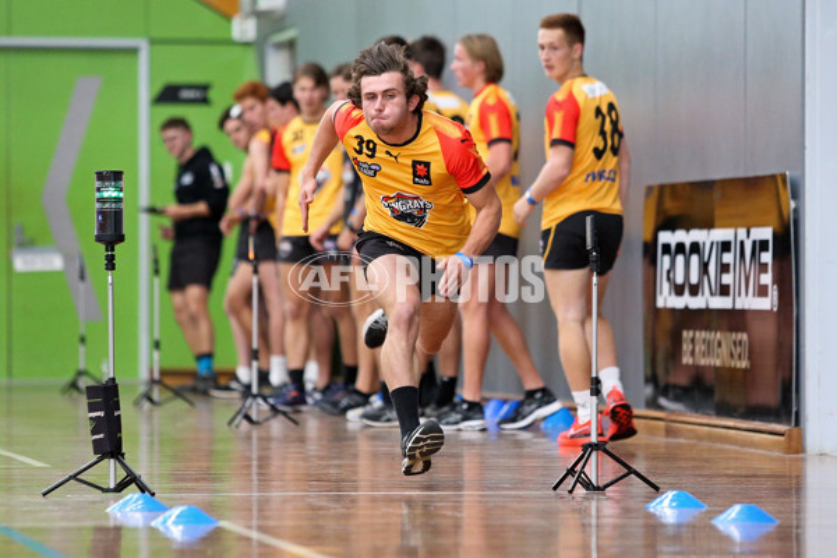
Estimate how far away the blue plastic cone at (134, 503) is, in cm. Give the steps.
Edges: (106, 510), (168, 508)
Physical size ≈ 21.3 cm
Size in the image = √((168 − 106)² + (510 − 508)²) = 62 px
Focal length ≈ 2880 px
Distance = focal length × physical size ÷ size in the image = 2880 × 21.3 ÷ 62 = 989.4 cm
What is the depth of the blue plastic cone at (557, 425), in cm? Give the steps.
Edges: (544, 433), (570, 412)
Physical size ≈ 20.4 cm
Size in the image = √((570 − 544)² + (433 − 412)²) = 33 px
Distance = focal length × physical size ÷ size in the image = 2880 × 20.4 ÷ 33 = 1780.4 cm
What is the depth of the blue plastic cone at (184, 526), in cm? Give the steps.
Edges: (150, 523), (218, 523)
Physical size ≈ 21.9 cm
Size in the image = 218 − 150 = 68 px
Distance = focal length × physical size ÷ size in the image = 2880 × 21.9 ÷ 68 = 927.5 cm
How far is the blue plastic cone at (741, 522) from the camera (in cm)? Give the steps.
Edges: (712, 522), (778, 522)
Physical size ≈ 21.9 cm
Size in the image = 778 − 712 = 66 px
Distance = focal length × physical size ÷ size in the image = 2880 × 21.9 ÷ 66 = 955.6 cm
